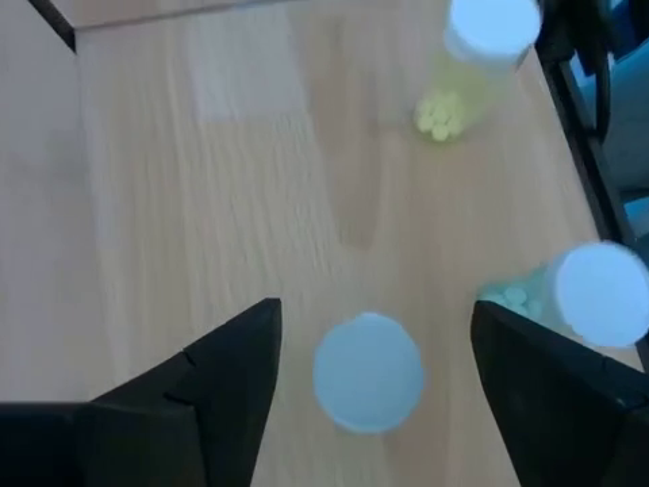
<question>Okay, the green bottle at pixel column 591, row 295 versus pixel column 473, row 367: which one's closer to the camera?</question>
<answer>The green bottle at pixel column 591, row 295.</answer>
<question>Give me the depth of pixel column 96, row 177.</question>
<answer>About 17.8 centimeters.</answer>
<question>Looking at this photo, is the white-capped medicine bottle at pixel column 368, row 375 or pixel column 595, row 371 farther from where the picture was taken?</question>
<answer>The white-capped medicine bottle at pixel column 368, row 375.</answer>
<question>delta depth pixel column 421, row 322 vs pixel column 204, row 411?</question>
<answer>About 10.6 centimeters.</answer>
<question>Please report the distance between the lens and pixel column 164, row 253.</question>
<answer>About 17.1 centimeters.</answer>
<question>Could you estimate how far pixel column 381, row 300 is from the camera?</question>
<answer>About 16.7 centimeters.</answer>
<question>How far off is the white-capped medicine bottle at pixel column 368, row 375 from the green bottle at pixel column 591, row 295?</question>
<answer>About 5.9 centimeters.</answer>
